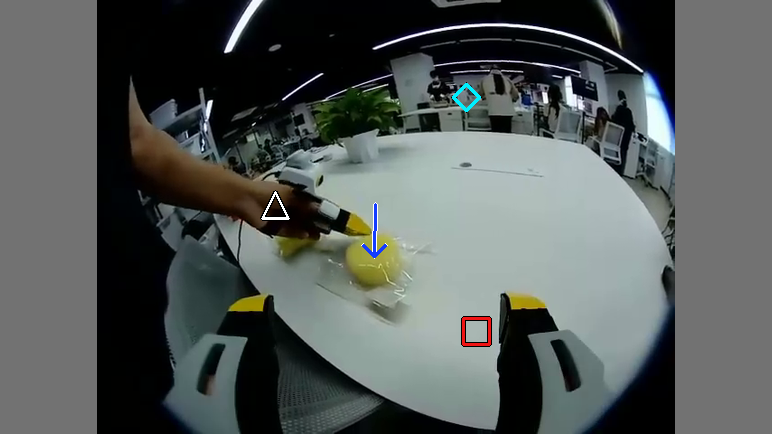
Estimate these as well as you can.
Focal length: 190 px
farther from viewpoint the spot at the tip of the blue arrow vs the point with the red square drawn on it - the spot at the tip of the blue arrow
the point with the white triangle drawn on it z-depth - 25.7 centimetres
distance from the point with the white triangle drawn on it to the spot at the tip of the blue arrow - 17.1 centimetres
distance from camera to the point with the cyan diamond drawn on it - 441.9 centimetres
